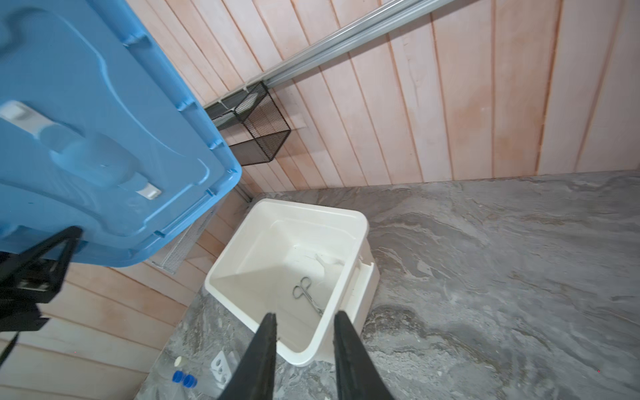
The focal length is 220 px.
From the fingertips, how far forward (along the gripper axis) is the open white bin at (360, 222) (centimetres)? Answer: Projected onto the approach axis, the distance from the fingertips to the open white bin at (360, 222) comes to 25.6cm.
What lateral offset separates the open white bin at (360, 222) from the gripper's fingertips (centimetres)? Answer: The side offset from the fingertips to the open white bin at (360, 222) works out to 9.8cm right.
